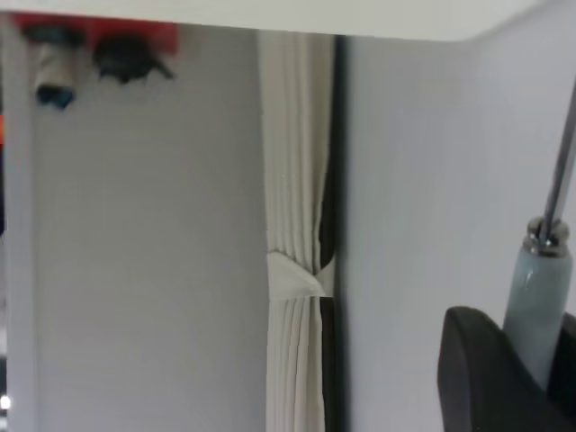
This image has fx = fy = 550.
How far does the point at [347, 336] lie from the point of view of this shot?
The point at [347, 336] is at a depth of 1176mm.
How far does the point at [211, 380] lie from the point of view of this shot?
The point at [211, 380] is at a depth of 1408mm.
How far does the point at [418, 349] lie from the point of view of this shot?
The point at [418, 349] is at a depth of 854mm.
